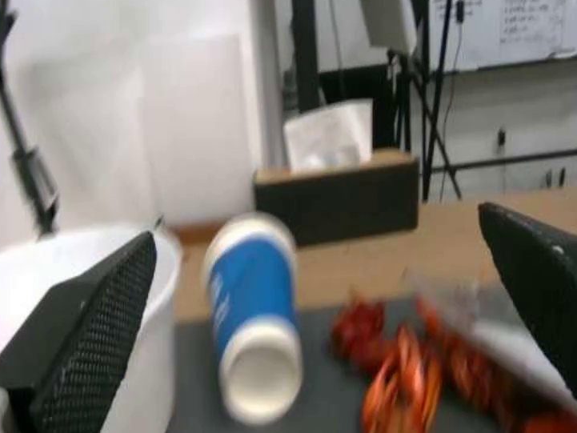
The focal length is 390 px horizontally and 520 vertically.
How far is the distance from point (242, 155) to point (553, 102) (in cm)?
275.8

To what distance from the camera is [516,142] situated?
2.66 metres

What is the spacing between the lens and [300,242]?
0.53 metres

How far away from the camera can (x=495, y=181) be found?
107.47 inches

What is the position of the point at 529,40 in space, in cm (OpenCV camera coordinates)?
(144.6, -79.4, 231.1)

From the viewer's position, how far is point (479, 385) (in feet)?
0.87

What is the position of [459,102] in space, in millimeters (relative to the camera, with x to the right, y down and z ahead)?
(1146, -576, 2595)

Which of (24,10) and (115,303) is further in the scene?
(24,10)

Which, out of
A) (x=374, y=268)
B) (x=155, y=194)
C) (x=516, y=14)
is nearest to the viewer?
(x=374, y=268)

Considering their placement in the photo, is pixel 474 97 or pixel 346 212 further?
pixel 474 97

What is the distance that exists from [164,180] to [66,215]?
0.19m

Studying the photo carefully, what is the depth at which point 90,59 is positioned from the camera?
23.32 inches

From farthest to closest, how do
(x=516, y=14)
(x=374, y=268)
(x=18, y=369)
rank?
1. (x=516, y=14)
2. (x=374, y=268)
3. (x=18, y=369)

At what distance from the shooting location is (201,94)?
0.57m

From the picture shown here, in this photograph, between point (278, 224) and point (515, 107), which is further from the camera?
point (515, 107)

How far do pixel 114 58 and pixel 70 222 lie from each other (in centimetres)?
22.5

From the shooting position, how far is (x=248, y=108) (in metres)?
0.58

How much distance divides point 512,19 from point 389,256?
2.35 meters

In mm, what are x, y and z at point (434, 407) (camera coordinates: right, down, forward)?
(100, 99, 272)

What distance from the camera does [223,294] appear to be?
1.037 ft

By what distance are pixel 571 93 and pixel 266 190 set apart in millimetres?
2859

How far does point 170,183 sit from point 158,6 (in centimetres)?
20.2

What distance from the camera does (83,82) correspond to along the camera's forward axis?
59.9 centimetres
